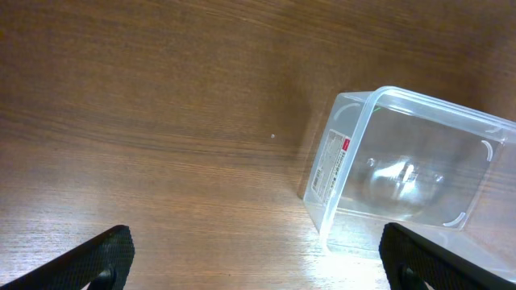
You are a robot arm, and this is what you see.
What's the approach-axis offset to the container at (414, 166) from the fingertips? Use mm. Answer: 266mm
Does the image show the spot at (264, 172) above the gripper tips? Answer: Yes
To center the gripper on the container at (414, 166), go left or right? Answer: Right
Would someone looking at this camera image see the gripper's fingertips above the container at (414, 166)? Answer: No
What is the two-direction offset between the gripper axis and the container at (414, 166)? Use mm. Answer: Right: 233mm; down: 127mm
